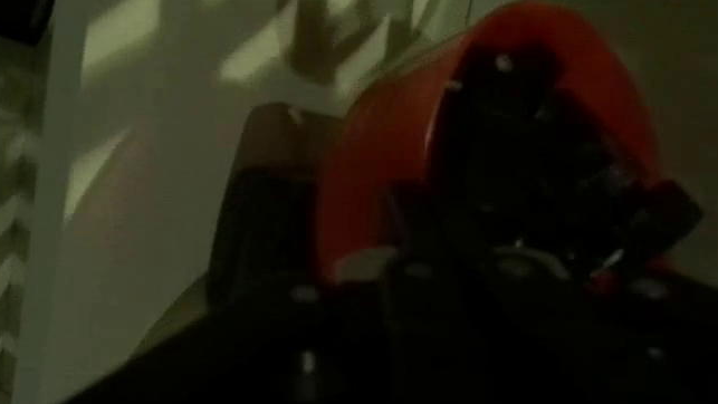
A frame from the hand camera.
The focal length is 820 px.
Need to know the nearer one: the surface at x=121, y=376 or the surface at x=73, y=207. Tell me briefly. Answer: The surface at x=121, y=376, by the look of it.
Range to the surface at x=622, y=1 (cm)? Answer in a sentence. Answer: It's roughly 34.8 cm from the lens.
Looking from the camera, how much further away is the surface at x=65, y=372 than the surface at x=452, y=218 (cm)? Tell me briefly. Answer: by 6.2 cm
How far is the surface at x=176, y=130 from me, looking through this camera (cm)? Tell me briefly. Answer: About 22.4 cm.
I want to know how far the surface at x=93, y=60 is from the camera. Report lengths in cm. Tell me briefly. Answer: About 19.1 cm.
